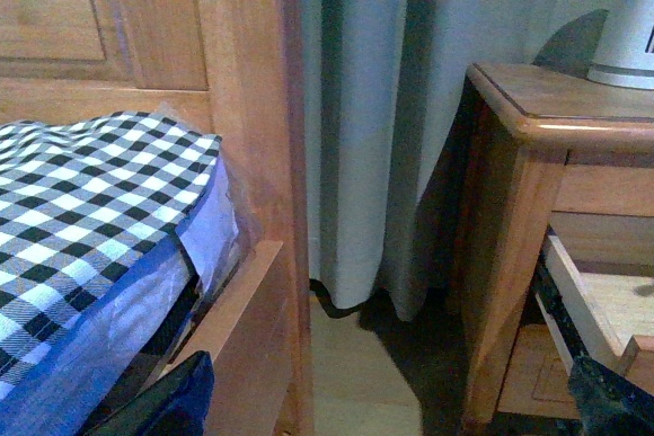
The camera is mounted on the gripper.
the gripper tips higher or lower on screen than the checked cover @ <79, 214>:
lower
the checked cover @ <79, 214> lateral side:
left
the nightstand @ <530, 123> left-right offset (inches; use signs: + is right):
+5.9
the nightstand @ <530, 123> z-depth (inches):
15.3
